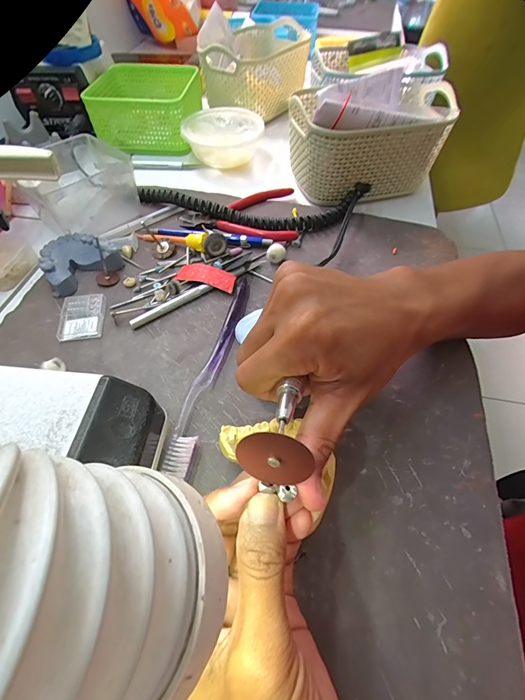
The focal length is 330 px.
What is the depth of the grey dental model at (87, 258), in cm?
31.7
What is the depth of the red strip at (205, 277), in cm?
31.3
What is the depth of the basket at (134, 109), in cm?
46.6
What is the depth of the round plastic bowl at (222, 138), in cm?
44.1
